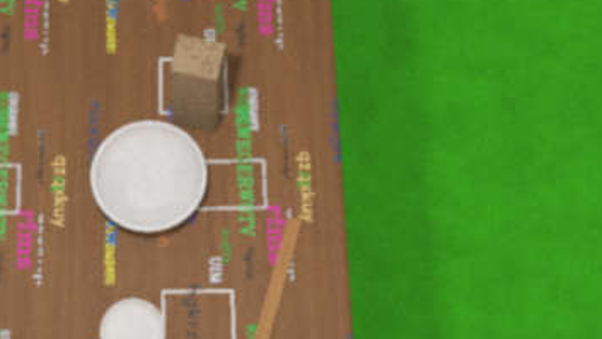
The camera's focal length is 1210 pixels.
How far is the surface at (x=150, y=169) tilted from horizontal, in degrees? 2
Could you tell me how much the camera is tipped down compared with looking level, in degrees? 71
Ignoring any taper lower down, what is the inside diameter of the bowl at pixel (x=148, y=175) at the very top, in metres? 0.09
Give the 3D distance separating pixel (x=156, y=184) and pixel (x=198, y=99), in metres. 0.10
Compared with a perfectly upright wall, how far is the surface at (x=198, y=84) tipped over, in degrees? 1
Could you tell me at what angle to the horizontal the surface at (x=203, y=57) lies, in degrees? 0
